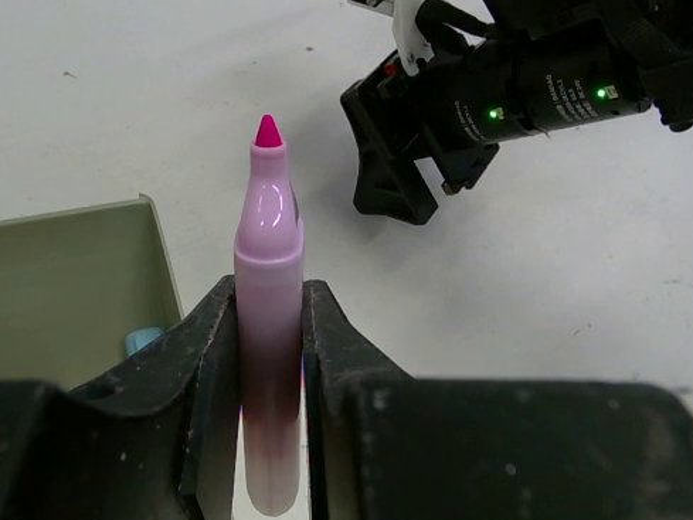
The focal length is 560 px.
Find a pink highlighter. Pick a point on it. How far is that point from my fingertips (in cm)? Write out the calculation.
Where the fingertips would meet: at (275, 291), depth ≈ 14.9 cm
Pink highlighter: at (269, 231), depth ≈ 11.0 cm
Forward = object depth − fingertip depth = 11.0 − 14.9 = -3.9 cm
Right of the fingertips ≈ 0.0 cm
Down from the fingertips ≈ -1.6 cm
Straight-line distance = √(forward² + right² + down²) = √((-3.9)² + 0.0² + (-1.6)²) = 4.2 cm
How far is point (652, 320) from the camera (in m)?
0.445
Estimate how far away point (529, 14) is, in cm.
26.1
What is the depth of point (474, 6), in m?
0.579
